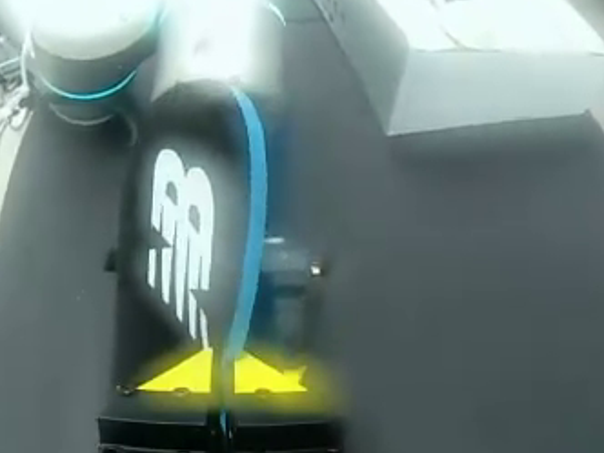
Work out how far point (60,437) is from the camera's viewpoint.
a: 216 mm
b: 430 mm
a: 216 mm
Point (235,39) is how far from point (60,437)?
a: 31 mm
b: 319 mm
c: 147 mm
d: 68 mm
b: 319 mm
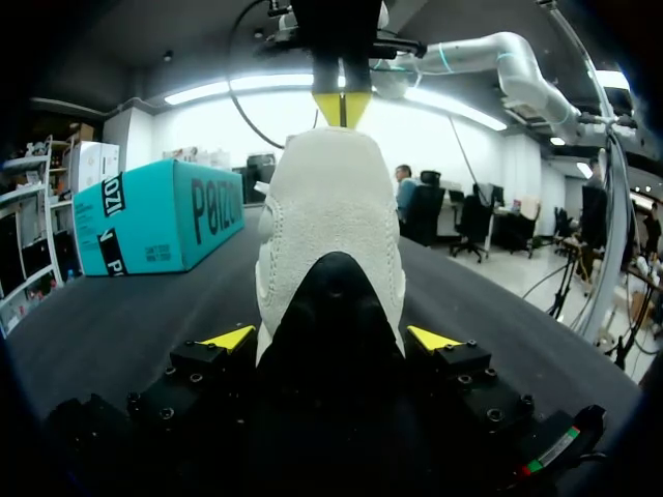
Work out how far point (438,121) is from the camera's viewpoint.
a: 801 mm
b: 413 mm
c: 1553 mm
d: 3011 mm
d: 3011 mm
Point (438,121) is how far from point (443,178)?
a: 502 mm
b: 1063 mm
b: 1063 mm
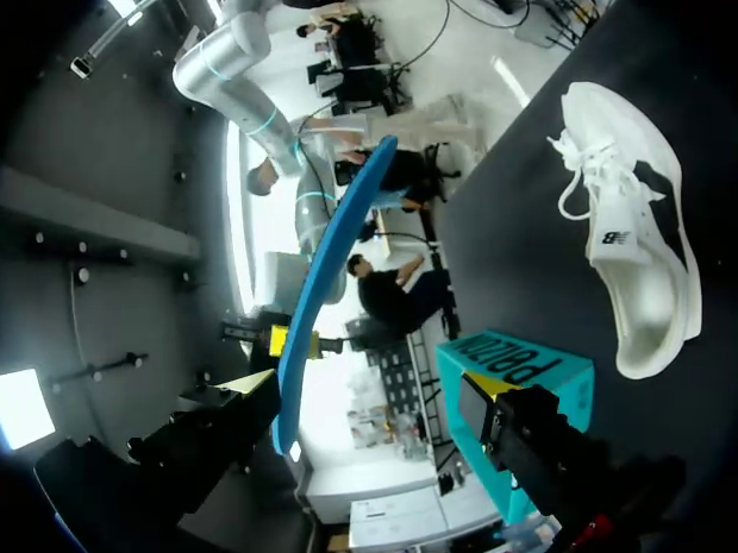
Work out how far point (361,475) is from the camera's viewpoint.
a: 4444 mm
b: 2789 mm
b: 2789 mm
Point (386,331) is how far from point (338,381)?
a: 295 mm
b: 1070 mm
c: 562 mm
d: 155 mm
b: 1070 mm
